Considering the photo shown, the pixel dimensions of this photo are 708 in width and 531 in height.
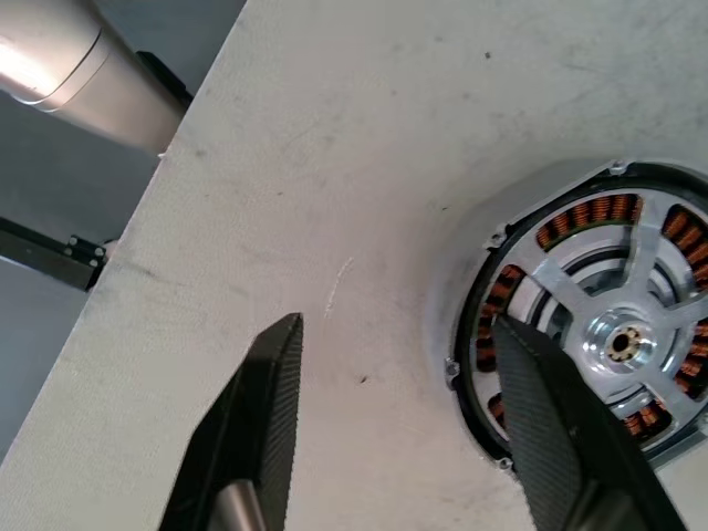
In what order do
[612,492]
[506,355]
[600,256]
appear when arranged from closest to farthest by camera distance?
[612,492], [506,355], [600,256]

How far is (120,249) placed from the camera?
12.1cm

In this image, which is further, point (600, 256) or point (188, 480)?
point (600, 256)

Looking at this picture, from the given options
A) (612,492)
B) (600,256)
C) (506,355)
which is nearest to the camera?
(612,492)

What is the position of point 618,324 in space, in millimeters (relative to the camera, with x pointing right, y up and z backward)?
(70, -15, -112)

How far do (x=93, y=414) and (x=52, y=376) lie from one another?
16mm

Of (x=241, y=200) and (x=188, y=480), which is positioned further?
(x=241, y=200)

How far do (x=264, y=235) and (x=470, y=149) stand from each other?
0.064 meters

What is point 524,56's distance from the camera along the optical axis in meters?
0.123

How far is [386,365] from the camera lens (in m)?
0.134

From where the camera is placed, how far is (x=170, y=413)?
0.435 feet

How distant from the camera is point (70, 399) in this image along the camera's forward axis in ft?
0.419

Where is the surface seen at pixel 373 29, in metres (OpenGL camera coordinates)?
(0.006, 0.064, -0.117)

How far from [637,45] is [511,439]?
118 millimetres

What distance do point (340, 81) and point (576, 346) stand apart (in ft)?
0.311

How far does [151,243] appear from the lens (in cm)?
12.1

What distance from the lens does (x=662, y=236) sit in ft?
0.373

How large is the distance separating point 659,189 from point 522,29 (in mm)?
57

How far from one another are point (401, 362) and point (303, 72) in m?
0.088

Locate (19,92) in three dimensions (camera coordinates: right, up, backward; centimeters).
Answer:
(-22.3, 11.7, -29.2)

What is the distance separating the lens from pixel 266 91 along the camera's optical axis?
0.117m

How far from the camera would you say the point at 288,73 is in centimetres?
11.7

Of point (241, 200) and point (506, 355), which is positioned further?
point (241, 200)
